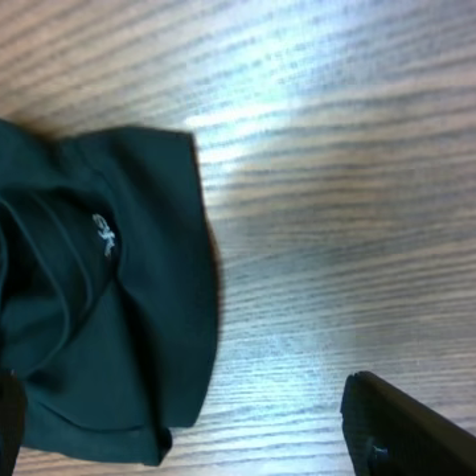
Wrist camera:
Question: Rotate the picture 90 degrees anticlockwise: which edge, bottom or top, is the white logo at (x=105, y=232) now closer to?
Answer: bottom

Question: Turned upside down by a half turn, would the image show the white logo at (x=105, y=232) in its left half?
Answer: no

